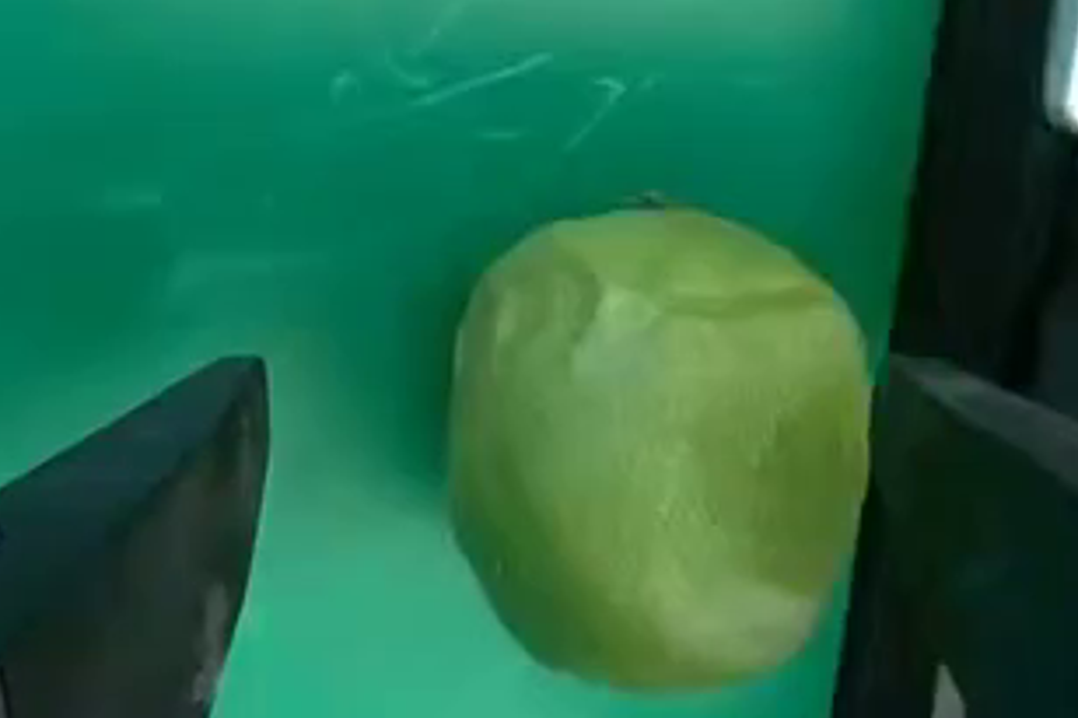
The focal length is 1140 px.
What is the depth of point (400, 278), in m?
0.155
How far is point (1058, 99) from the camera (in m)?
0.157
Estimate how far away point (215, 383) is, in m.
0.097
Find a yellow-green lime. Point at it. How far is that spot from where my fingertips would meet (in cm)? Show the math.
Where the fingertips would meet: pixel (603, 426), depth ≈ 10.9 cm
Yellow-green lime: pixel (656, 443), depth ≈ 11.3 cm
Forward = object depth - fingertip depth = 11.3 - 10.9 = 0.4 cm
Right of the fingertips ≈ 0.6 cm
Down from the fingertips ≈ 0.2 cm
Straight-line distance = sqrt(forward^2 + right^2 + down^2) = sqrt(0.4^2 + 0.6^2 + 0.2^2) = 0.7 cm
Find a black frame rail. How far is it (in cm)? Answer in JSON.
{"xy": [1023, 127], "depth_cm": 16.7}
